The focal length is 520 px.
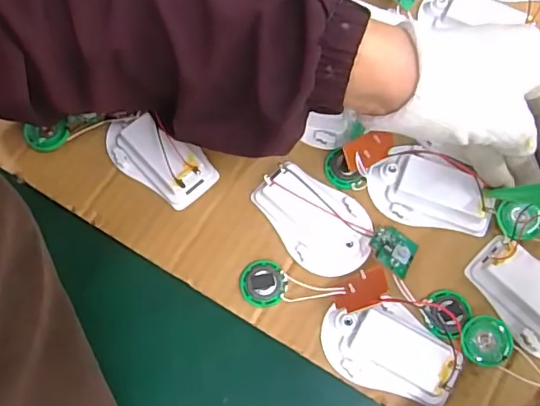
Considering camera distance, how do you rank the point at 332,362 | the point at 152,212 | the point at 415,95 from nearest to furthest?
the point at 415,95 < the point at 332,362 < the point at 152,212

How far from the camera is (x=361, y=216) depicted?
1.075 ft

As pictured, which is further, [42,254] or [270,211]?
[270,211]

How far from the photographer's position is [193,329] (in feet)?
1.04

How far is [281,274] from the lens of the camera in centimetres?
31.7

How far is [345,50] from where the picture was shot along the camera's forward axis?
9.44 inches

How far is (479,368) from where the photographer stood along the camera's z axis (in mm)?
298

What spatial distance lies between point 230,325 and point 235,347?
0.045ft

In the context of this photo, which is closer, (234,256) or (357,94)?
(357,94)

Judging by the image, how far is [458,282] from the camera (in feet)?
1.05

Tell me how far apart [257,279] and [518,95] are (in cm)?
17.2

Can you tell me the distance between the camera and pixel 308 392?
30.6 cm

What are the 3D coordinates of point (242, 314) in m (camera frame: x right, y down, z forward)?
(-0.017, 0.068, 0.317)

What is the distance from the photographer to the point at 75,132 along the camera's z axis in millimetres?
350

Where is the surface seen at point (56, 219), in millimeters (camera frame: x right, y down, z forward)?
(-139, 11, 344)

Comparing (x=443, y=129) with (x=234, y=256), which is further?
(x=234, y=256)

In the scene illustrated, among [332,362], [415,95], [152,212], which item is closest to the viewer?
[415,95]

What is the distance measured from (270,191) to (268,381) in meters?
0.11

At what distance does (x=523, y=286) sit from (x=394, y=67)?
0.499 ft

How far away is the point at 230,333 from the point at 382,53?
182 millimetres

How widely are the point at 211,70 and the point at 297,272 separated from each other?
0.14 m

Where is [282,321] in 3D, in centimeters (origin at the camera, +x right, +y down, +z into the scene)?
(0.8, 7.1, 31.3)

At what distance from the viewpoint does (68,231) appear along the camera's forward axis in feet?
1.12
